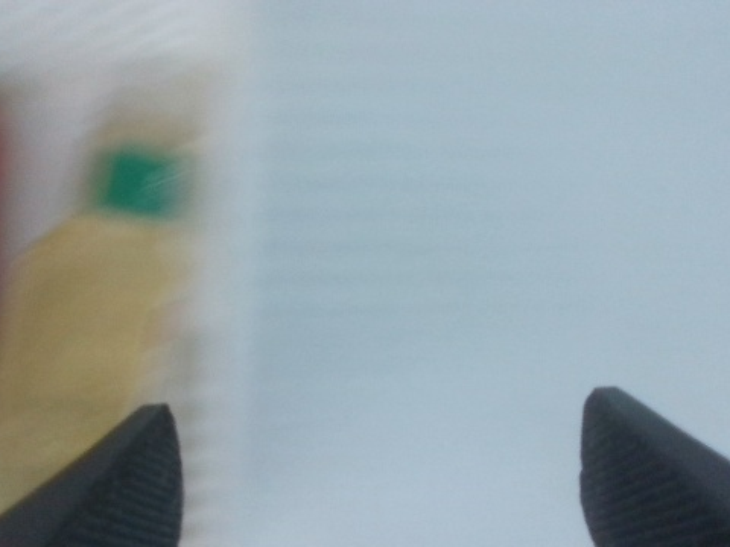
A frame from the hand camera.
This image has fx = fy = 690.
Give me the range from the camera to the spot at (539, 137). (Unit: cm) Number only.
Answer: 37.0
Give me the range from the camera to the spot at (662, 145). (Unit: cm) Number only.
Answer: 38.1
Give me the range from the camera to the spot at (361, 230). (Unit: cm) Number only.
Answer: 35.1
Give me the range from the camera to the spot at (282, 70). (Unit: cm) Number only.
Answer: 35.4
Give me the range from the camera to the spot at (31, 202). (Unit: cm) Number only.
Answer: 30.9
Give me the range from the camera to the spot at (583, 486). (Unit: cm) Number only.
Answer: 12.2
